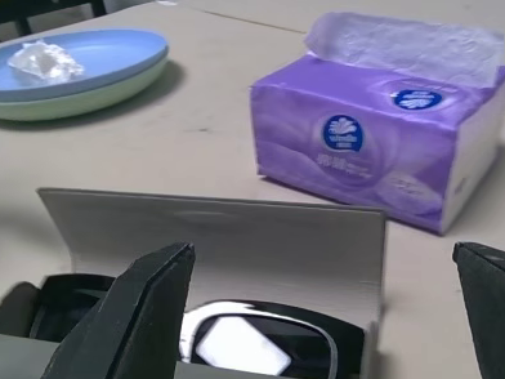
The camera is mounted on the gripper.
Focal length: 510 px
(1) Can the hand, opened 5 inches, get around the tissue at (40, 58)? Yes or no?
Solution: yes
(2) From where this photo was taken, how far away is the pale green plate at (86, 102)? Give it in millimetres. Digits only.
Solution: 411
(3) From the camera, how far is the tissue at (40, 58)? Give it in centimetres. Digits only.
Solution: 41.5
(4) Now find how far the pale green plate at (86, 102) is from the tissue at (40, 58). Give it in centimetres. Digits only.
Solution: 5.5
